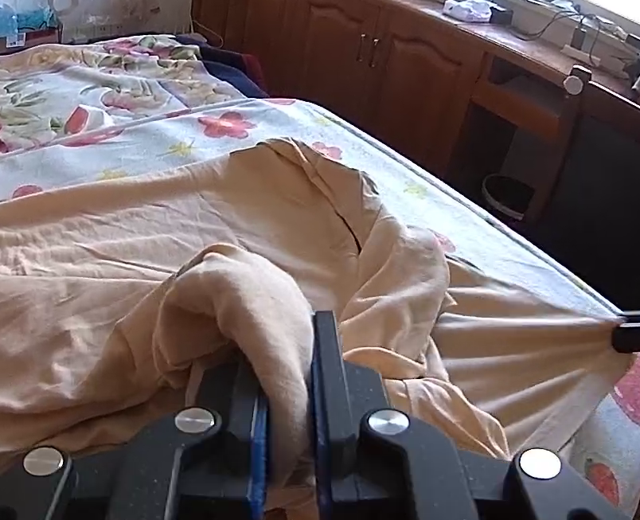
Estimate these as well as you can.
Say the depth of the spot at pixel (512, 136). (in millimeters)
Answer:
About 1555 millimeters
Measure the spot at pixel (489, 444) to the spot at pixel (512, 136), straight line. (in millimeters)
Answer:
About 1548 millimeters
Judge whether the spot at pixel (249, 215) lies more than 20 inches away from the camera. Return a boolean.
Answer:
False
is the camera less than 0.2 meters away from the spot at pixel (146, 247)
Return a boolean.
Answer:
False
